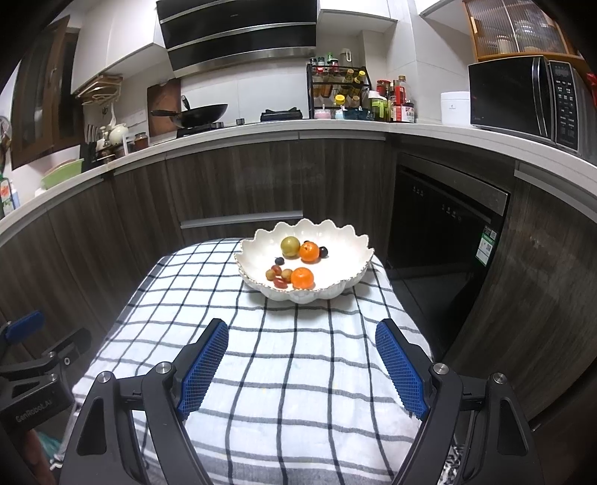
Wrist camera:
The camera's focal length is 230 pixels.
<question>70 centimeters: is the surface at (x=451, y=175) farther than that from the camera? True or false?</question>
<answer>false</answer>
<question>What distance is the surface at (x=491, y=213) from the camera at?</question>
<answer>36.4 centimeters</answer>
<question>Straight-line distance, the surface at (x=233, y=322) to the surface at (x=373, y=116)?</question>
<answer>101.6 centimeters</answer>
<question>please estimate depth for the surface at (x=358, y=306)</question>
<answer>39.4 centimeters</answer>
<question>Let me know the depth of the surface at (x=208, y=96).</question>
<answer>111.3 centimeters</answer>
<question>Give me the depth of the surface at (x=373, y=116).</question>
<answer>88.2 centimeters</answer>
<question>Check whether the distance from the camera to the surface at (x=233, y=322) is below 50 centimeters. True or false?</question>
<answer>true</answer>
